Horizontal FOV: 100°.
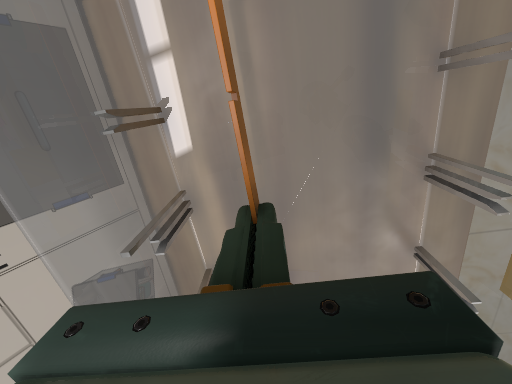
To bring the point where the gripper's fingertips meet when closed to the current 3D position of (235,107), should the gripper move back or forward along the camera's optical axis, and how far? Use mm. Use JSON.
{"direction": "back", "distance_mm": 44}

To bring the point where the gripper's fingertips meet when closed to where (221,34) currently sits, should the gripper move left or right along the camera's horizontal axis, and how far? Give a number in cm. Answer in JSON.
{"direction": "left", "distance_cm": 1.7}

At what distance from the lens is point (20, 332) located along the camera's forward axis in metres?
0.128

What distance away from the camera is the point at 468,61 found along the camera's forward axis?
0.117m

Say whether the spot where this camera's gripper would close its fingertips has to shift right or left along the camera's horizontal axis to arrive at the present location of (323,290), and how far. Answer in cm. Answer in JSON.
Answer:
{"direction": "right", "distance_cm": 1.7}

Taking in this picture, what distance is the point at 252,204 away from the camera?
127mm

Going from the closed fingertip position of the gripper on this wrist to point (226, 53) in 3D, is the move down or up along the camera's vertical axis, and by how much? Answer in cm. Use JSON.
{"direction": "up", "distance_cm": 8.4}

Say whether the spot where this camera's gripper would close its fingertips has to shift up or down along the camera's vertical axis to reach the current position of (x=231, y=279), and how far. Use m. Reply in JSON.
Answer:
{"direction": "down", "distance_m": 0.017}

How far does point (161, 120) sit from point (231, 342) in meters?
0.149

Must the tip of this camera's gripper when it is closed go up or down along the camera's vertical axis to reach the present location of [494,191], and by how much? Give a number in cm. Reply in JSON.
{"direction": "up", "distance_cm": 1.7}

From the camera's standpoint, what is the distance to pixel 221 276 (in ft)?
0.287

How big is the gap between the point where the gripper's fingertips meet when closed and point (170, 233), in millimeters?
63

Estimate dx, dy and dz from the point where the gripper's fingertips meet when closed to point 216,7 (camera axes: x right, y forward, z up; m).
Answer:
(-0.019, -0.058, 0.098)

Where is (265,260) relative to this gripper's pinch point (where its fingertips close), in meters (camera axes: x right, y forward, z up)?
(0.003, -0.060, -0.012)

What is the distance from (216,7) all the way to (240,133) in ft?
0.178

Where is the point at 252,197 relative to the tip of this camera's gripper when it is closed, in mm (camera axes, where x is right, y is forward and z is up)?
(-4, -26, 14)

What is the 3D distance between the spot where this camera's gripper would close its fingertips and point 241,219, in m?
0.024

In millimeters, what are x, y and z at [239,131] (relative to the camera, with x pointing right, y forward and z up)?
(-9, 112, 32)

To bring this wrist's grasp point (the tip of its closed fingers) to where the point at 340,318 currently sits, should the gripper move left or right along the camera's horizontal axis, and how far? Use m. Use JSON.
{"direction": "right", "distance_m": 0.018}
